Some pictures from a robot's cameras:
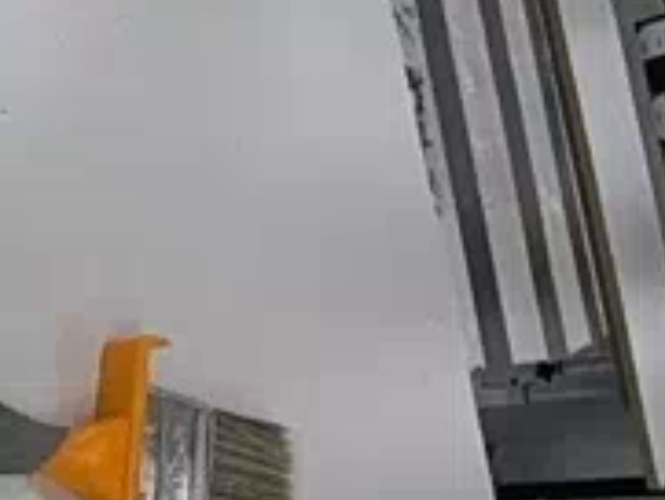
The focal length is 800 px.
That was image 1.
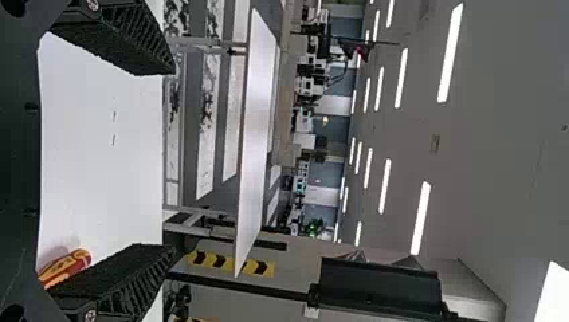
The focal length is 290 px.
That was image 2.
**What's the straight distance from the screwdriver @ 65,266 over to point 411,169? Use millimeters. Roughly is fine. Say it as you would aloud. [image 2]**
Five thousand two hundred eighty-one millimetres.

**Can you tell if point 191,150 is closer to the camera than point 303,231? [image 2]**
Yes.

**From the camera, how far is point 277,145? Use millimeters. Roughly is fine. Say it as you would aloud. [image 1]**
Three hundred sixty-six millimetres.

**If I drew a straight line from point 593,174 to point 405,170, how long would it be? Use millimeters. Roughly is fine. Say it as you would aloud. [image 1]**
Six hundred seventy-four millimetres.

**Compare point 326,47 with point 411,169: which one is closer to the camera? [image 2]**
Point 411,169.

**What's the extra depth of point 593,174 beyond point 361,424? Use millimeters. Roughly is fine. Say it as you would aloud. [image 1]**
Seven hundred fifteen millimetres.

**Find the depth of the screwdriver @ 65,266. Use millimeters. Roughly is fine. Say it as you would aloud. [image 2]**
Three hundred fifty-one millimetres.

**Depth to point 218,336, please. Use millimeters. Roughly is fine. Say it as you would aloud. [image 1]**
Three hundred millimetres.

